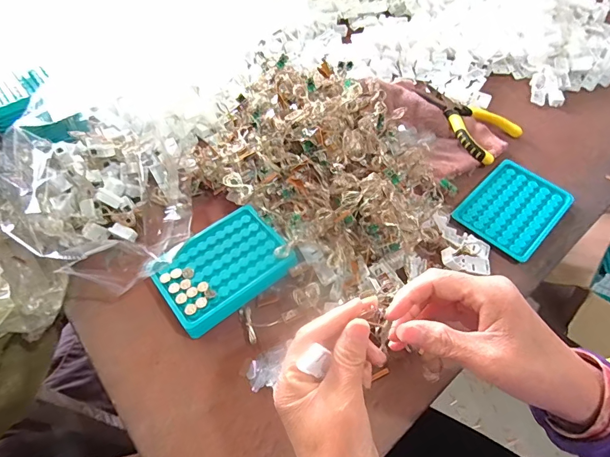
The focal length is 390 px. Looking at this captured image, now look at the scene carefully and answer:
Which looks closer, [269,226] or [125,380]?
[125,380]

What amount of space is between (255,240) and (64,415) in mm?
414

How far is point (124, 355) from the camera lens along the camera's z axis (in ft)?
1.282

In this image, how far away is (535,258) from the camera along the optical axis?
43.4cm

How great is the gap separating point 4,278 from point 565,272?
1.224 metres

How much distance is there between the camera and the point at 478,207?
1.541 ft

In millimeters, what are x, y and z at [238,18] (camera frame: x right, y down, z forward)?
(-116, -371, 697)

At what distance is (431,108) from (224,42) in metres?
0.370

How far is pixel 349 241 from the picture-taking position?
16.51 inches

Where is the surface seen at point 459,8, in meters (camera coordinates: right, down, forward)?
(0.285, -0.405, 0.709)

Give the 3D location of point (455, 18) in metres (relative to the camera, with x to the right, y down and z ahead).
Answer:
(0.270, -0.376, 0.692)

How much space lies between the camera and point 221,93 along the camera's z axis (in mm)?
598

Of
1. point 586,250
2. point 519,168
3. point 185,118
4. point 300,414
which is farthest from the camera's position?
point 586,250

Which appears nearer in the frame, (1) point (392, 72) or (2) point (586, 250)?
(1) point (392, 72)

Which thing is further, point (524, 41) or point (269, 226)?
point (524, 41)

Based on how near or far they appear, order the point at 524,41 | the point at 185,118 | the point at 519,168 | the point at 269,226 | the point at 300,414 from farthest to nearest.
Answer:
the point at 524,41
the point at 185,118
the point at 519,168
the point at 269,226
the point at 300,414

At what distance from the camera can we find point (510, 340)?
22.9cm

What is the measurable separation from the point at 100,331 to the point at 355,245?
0.277 meters

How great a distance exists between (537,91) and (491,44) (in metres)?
0.114

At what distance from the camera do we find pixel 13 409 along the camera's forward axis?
480mm

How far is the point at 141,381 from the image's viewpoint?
0.375m

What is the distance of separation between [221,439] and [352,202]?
0.247 meters

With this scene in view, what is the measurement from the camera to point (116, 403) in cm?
36.6
